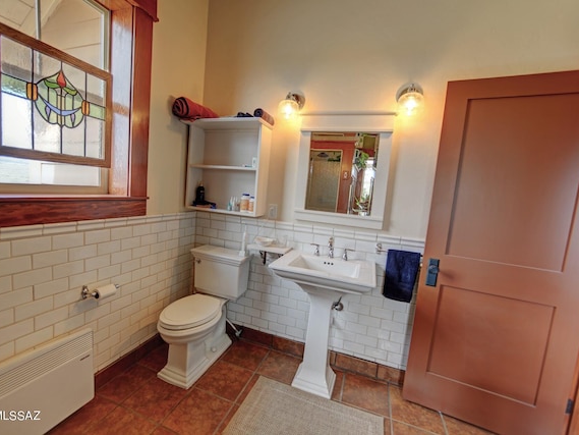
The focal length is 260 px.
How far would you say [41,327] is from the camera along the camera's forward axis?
1288 mm

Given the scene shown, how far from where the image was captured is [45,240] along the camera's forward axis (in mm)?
1264

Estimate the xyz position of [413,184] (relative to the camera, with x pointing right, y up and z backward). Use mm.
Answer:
(860, 227, -1841)

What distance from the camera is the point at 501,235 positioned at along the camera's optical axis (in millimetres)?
1580

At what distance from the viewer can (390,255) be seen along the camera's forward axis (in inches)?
72.9

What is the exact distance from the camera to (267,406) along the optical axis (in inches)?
64.6

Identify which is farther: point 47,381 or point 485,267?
point 485,267

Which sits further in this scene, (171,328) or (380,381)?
(380,381)

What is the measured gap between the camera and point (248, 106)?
215cm

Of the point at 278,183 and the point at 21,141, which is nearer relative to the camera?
the point at 21,141

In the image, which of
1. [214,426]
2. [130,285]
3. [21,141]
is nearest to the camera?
[21,141]

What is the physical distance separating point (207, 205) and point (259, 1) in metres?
1.71

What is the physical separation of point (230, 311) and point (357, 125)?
1912 millimetres

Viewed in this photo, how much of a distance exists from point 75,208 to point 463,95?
2337 mm

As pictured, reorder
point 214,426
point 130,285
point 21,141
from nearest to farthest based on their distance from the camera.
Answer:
1. point 21,141
2. point 214,426
3. point 130,285

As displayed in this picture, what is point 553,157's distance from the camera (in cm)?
148

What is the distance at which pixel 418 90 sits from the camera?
1.73 m

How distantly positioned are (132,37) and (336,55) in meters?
1.38

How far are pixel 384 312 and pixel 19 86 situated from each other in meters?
2.51

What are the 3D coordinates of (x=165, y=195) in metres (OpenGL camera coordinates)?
(-0.99, 0.18, -2.00)

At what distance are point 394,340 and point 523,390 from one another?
0.72 meters

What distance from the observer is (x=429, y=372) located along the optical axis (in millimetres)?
1774

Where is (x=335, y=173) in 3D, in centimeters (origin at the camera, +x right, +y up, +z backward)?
(34, 33, -199)
